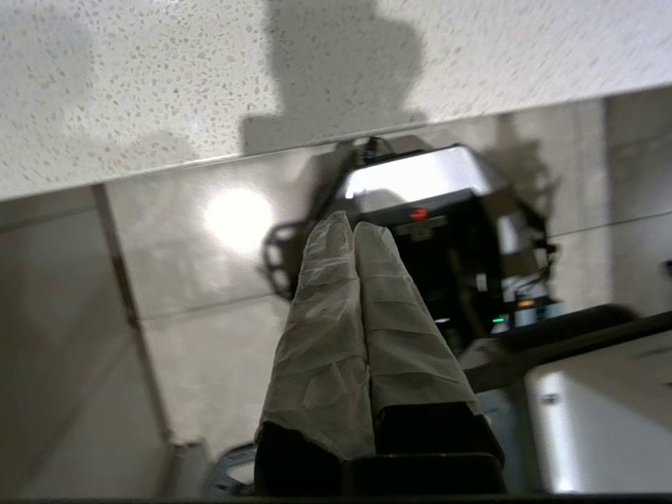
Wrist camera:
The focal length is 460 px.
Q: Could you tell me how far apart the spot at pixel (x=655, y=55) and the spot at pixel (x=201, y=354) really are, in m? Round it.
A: 1.11 m or so.
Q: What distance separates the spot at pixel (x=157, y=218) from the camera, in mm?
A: I'd say 1088 mm.
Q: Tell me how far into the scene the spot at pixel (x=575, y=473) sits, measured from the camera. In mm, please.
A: Roughly 404 mm from the viewpoint.
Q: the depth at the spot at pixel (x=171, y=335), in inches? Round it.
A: Around 46 in.
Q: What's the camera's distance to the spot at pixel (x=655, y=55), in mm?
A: The spot at pixel (x=655, y=55) sits about 355 mm away.
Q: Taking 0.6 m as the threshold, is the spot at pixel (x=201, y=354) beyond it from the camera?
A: yes
